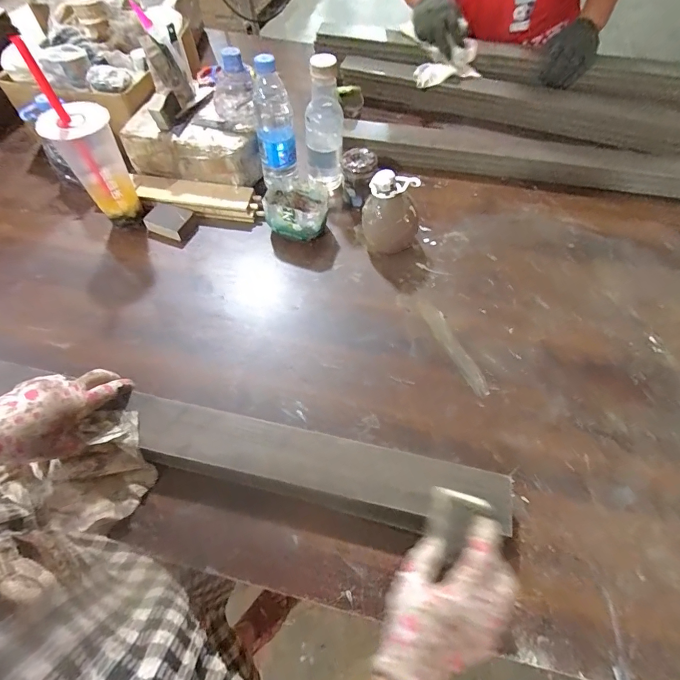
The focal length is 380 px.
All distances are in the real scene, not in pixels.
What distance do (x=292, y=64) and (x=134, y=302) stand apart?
0.692 m

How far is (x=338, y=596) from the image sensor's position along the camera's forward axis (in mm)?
403

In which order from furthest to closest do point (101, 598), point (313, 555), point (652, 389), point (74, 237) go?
point (74, 237) → point (652, 389) → point (313, 555) → point (101, 598)

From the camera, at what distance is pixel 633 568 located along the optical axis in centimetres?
41.2

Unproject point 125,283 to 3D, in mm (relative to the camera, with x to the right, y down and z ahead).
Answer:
(-341, -90, 608)

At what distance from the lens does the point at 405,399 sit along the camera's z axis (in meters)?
0.507

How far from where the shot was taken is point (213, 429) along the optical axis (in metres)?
0.444

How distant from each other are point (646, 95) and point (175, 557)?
1164mm

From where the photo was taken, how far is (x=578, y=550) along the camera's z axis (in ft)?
1.386

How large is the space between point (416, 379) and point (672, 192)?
0.636 metres

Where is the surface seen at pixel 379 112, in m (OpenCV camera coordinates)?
(0.085, -0.494, 0.829)

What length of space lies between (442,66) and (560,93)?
0.855 feet

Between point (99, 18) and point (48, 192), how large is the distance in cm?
40.8

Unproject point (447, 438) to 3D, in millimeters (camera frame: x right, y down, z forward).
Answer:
(136, 125, 484)

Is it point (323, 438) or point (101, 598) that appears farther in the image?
point (323, 438)

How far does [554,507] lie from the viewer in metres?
0.447

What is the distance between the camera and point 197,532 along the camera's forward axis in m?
0.431

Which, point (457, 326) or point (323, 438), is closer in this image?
point (323, 438)

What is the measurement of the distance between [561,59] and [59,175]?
102.1 cm

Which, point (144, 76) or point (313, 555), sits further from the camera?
point (144, 76)

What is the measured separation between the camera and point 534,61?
822mm

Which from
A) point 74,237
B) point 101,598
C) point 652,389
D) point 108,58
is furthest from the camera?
point 108,58

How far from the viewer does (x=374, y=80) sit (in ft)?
2.667
